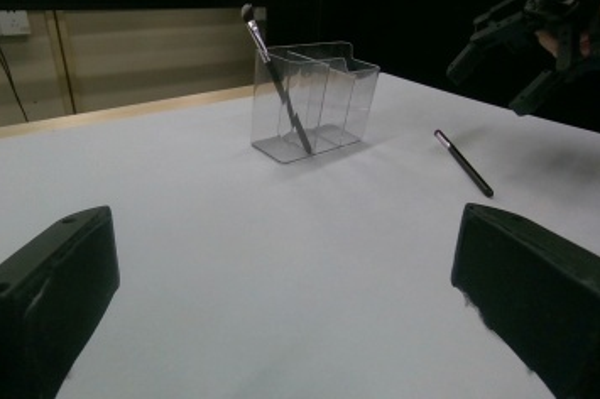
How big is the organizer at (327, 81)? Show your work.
Actual size: about 12.6 cm
Edges: (312, 154), (318, 43)
Apparent size = sqrt((318 - 312)^2 + (154 - 43)^2) = 111 px
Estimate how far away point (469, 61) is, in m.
0.405
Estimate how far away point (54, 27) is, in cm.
126.0
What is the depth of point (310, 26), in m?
1.411
